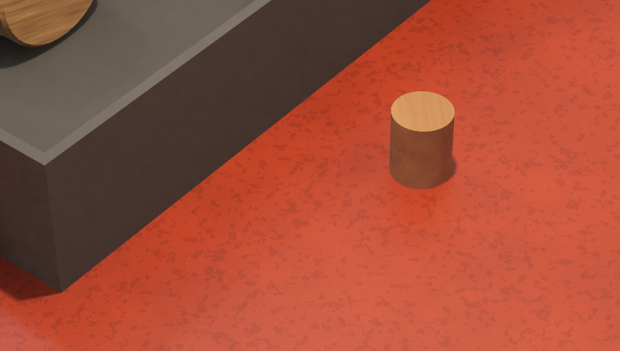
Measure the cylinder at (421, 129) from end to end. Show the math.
Real size ≈ 4.6 cm
Edge pixels: (420, 189), (423, 91)
Apparent size = sqrt((423 - 420)^2 + (189 - 91)^2) = 98 px
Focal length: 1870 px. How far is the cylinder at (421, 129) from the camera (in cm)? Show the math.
Depth = focal length * real size / apparent size = 1870 * 4.6 / 98 = 87.8 cm
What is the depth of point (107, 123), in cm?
80.4
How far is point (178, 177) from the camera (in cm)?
86.7
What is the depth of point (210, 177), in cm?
88.8
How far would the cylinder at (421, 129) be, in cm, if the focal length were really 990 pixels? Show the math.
Depth = focal length * real size / apparent size = 990 * 4.6 / 98 = 46.5 cm
